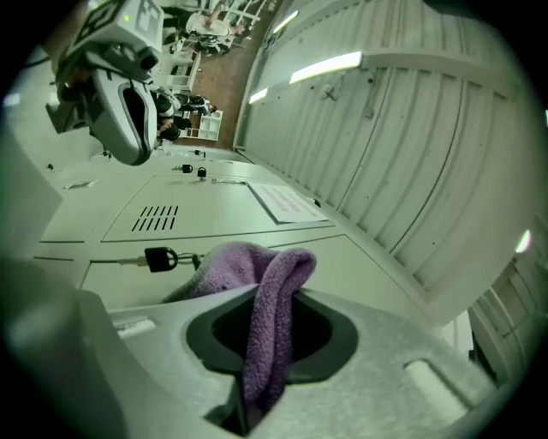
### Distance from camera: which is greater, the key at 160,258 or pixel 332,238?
pixel 332,238

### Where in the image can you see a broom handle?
No broom handle in view

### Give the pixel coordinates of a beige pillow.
No beige pillow in view

